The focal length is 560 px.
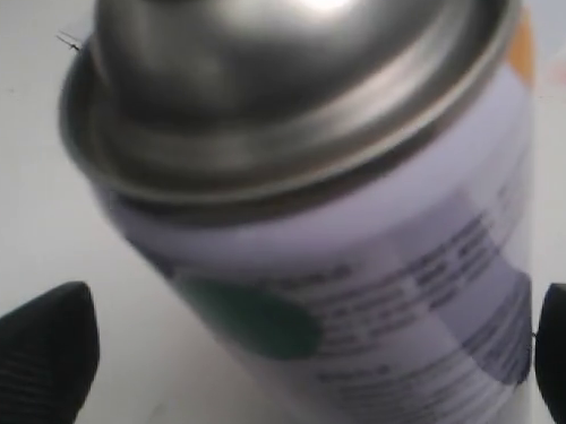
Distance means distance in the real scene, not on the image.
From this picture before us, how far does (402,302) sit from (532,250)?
13.7cm

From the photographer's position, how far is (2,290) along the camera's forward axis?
0.253m

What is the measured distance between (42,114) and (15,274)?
0.388 feet

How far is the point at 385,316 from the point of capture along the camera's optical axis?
0.067 metres

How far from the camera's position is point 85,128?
2.69 inches

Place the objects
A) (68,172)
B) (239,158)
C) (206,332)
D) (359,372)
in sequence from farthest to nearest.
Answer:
(68,172) → (206,332) → (359,372) → (239,158)

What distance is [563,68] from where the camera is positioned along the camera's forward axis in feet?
0.762

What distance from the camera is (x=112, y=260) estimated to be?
0.798 ft

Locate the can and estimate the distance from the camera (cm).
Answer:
(320, 230), 5.5 cm

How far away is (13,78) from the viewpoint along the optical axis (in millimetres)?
376

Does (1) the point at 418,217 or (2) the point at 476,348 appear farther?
(2) the point at 476,348

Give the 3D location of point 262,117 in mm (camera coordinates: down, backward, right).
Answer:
(-9, -54, -2)

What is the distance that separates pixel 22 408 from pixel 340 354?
0.164 ft

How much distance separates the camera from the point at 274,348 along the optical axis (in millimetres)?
75

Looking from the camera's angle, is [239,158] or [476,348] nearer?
[239,158]

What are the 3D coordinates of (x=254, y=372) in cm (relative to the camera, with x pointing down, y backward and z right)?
(2.6, -9.1, -0.5)

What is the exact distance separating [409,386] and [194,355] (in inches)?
5.19

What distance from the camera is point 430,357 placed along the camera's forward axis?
0.256 ft
